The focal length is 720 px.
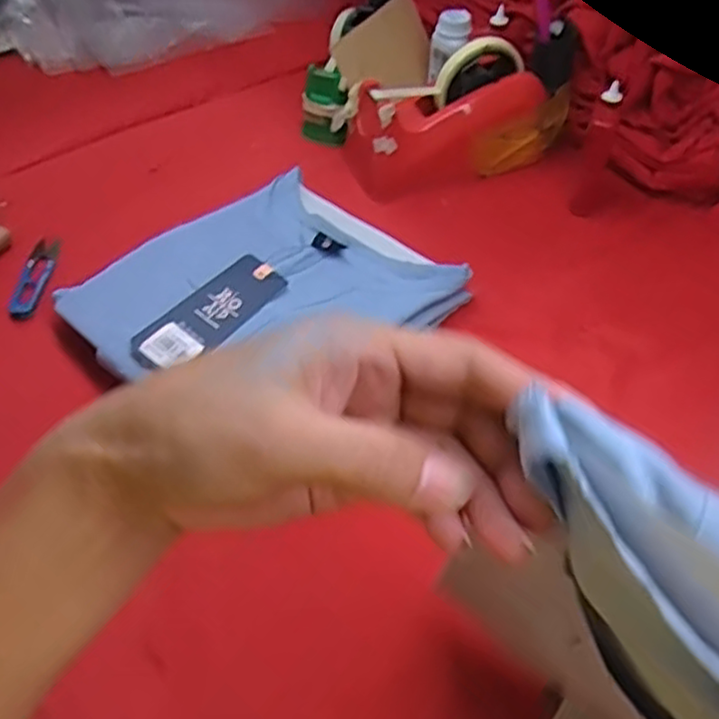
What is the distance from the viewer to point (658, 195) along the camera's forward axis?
69.5 cm

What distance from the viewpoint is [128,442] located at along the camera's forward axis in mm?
207

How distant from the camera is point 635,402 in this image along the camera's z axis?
21.55 inches

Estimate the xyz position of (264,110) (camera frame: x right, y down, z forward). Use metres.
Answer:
(-0.105, -0.276, 0.797)

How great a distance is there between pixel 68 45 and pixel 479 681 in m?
0.834

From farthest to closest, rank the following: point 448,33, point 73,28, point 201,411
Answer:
1. point 73,28
2. point 448,33
3. point 201,411

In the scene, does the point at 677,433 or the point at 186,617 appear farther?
the point at 677,433

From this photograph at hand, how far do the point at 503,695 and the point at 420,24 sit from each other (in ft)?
2.211

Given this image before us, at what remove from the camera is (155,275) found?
0.564m

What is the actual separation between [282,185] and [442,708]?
452 mm

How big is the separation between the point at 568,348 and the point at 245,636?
0.330 metres

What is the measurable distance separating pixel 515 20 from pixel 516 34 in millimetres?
37

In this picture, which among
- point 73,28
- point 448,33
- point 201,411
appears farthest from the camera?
point 73,28

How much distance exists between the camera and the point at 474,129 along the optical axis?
69.0 centimetres

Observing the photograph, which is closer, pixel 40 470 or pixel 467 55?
pixel 40 470

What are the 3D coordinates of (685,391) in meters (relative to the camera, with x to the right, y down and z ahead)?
(0.250, 0.025, 0.551)

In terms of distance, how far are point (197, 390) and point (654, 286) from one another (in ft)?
1.693

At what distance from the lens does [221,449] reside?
0.192m

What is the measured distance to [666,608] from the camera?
0.181m

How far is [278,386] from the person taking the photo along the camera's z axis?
7.88 inches

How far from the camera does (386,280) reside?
1.886 ft

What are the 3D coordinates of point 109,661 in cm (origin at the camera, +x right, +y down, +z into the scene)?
(-13.9, 16.8, 39.8)

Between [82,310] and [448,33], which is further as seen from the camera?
[448,33]
